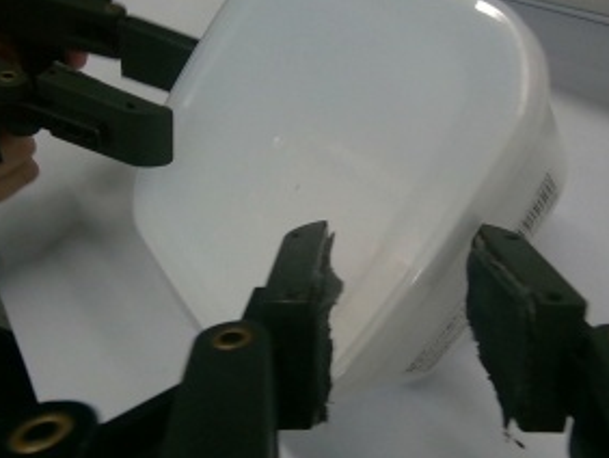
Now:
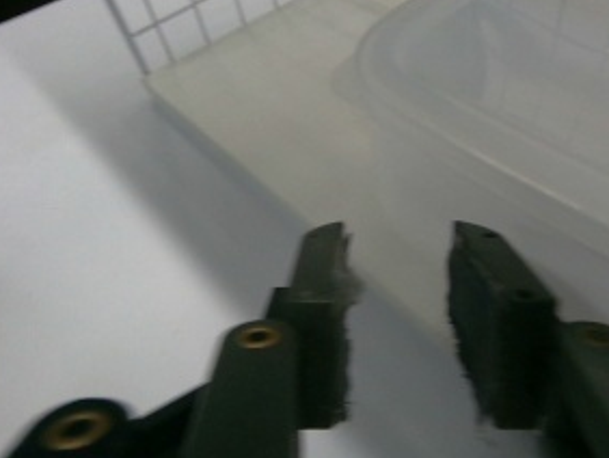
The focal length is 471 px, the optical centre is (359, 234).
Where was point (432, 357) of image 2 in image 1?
[578, 23]
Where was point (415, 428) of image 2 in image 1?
[574, 62]
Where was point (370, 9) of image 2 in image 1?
out of view
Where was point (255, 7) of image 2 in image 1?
out of view
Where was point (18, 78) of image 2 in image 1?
out of view
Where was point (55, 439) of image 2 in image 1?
on the gripper
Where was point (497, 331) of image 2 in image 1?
on the gripper
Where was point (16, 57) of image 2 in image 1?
out of view
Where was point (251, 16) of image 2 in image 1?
out of view
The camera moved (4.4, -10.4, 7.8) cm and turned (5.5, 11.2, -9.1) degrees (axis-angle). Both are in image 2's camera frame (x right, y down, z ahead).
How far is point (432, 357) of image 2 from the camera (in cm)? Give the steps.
Same point in image 1: (578, 23)
Lens distortion: small
Corrected for the turn = (578, 23) rotated by (-5.5, -11.2, 9.1) degrees = (493, 114)
Disparity in y = 114 − 357 = -243 px
Pixels from centre = 114 − 234 = -120 px
Depth = (focal length × move down − pixels from centre × move ahead) ÷ disparity = (471 × (-10.4) − (-120) × 7.8) ÷ (-243) = (-4898.4 − (-936)) ÷ (-243) = -3962.4 ÷ (-243) = 16.3 cm
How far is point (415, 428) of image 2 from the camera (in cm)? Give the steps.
Same point in image 1: (574, 62)
Lens distortion: small
Corrected for the turn = (574, 62) rotated by (-5.5, -11.2, 9.1) degrees = (485, 147)
Disparity in y = 147 − 428 = -281 px
Pixels from centre = 147 − 234 = -87 px
Depth = (focal length × move down − pixels from centre × move ahead) ÷ disparity = (471 × (-10.4) − (-87) × 7.8) ÷ (-281) = (-4898.4 − (-678.6)) ÷ (-281) = -4219.8 ÷ (-281) = 15.0 cm
